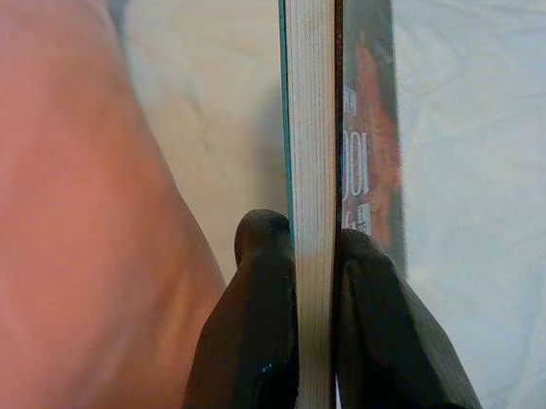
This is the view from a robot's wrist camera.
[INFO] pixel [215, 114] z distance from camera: 25.2 cm
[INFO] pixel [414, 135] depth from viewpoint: 24.9 cm
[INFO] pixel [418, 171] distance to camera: 23.5 cm
